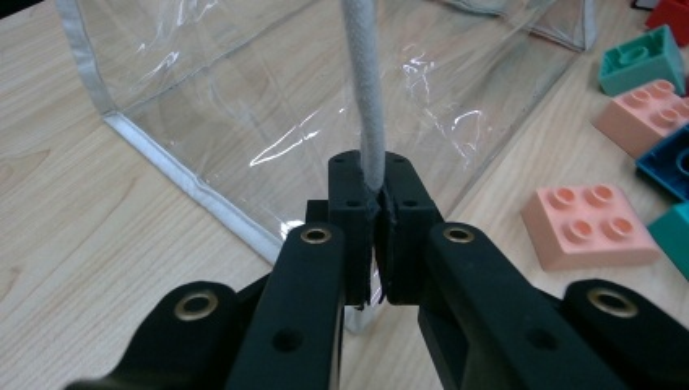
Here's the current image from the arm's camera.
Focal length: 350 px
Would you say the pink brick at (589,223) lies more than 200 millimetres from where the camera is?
no
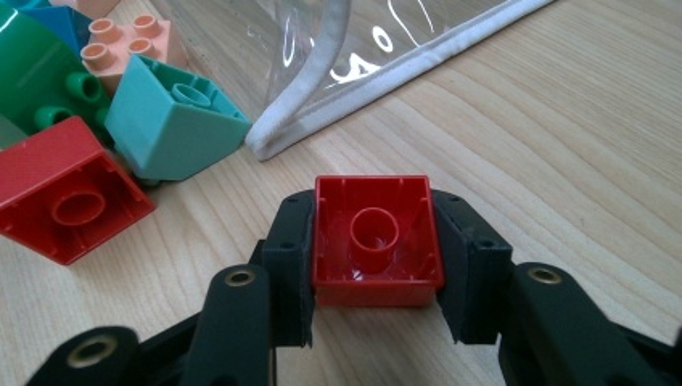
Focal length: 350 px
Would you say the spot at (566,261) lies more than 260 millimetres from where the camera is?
no
